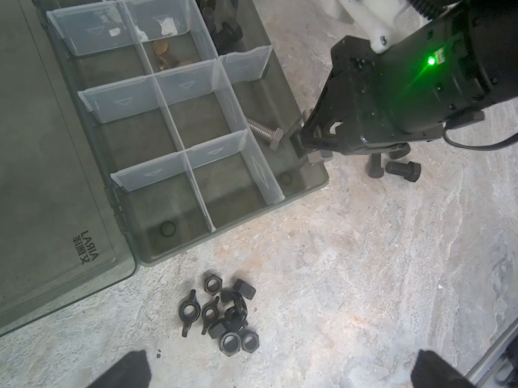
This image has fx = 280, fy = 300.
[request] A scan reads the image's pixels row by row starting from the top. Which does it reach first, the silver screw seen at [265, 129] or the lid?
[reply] the silver screw
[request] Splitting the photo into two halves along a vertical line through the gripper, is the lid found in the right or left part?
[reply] left
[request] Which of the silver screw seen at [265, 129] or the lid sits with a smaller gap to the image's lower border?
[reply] the lid
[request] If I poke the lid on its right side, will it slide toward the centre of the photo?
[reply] no
